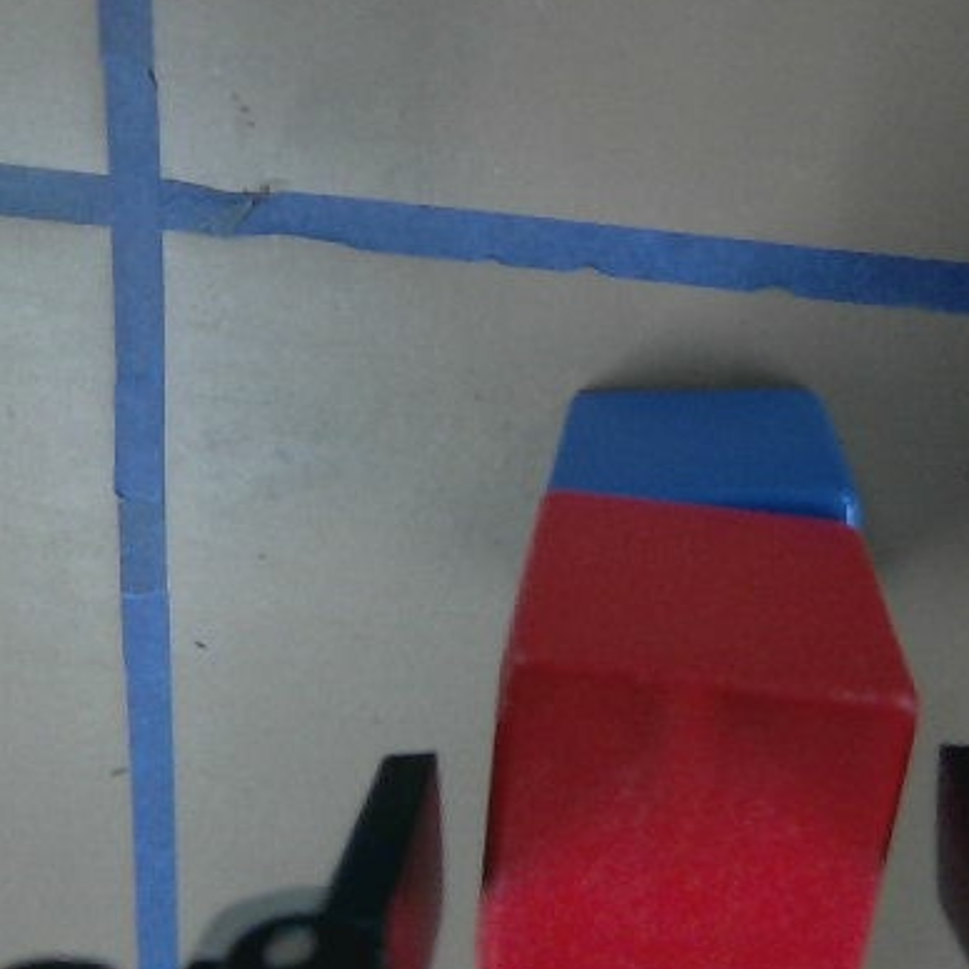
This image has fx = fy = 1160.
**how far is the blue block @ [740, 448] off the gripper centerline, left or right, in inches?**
0.5 in right

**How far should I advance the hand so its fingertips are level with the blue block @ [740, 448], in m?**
about 0.042 m

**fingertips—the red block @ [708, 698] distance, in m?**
about 0.032 m

